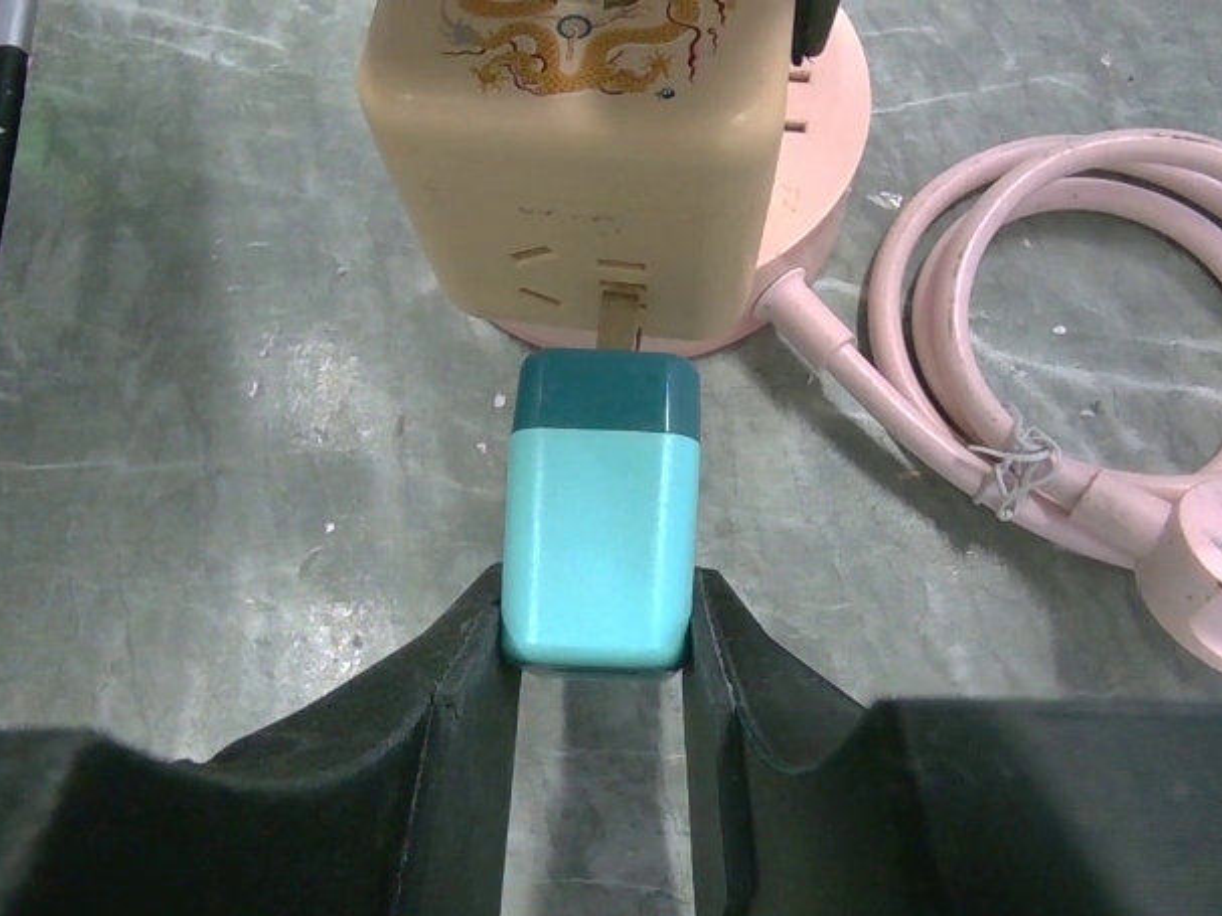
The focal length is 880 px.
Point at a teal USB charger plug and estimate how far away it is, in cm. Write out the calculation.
Position in the image: (600, 528)
Opposite edges: (593, 670), (610, 351)
Span in pixels = √((610 − 593)² + (670 − 351)²) = 319 px
Actual span ≈ 4.4 cm
Depth = focal length × actual span ÷ span in pixels = 880 × 4.4 ÷ 319 = 12.1 cm
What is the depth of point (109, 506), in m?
0.186
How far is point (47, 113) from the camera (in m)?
0.217
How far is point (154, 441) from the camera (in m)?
0.190
